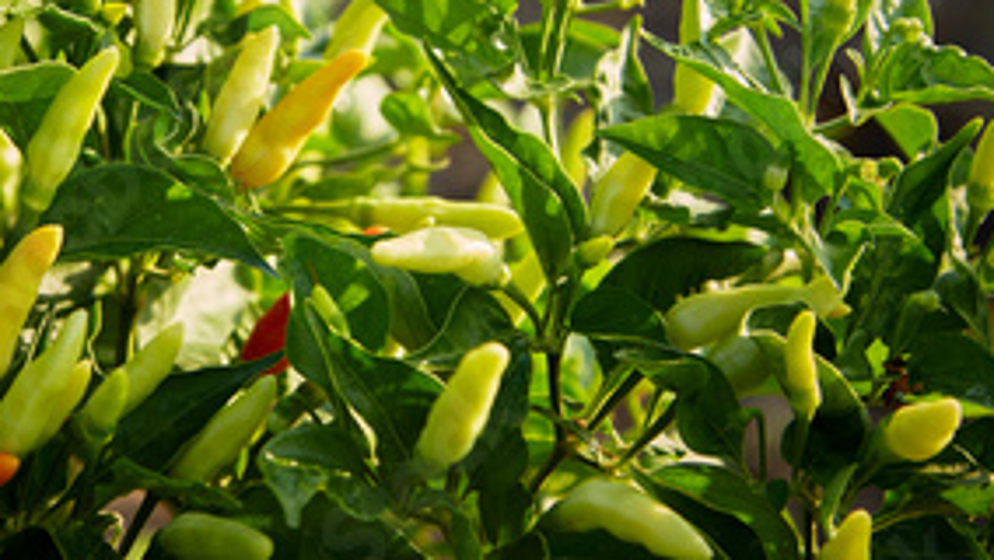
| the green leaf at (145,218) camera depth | 22.2 inches |
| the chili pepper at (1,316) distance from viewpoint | 21.9 inches |
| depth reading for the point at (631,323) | 23.0 inches |
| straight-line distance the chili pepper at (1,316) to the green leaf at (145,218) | 1.5 inches |
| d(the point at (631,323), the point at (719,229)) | 2.3 inches |
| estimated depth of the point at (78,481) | 22.9 inches |
